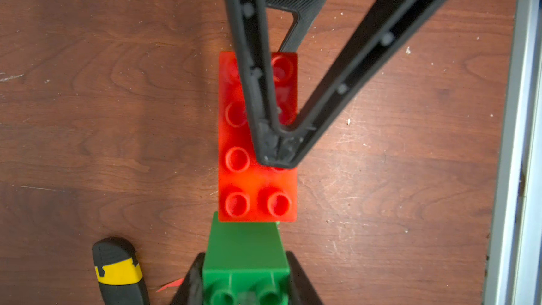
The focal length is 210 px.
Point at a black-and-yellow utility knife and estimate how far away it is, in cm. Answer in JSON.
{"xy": [124, 293], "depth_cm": 21.0}
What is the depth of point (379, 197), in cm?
22.4
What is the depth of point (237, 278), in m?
0.079
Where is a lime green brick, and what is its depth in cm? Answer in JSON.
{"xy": [246, 268], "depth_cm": 8.0}
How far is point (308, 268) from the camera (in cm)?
22.6
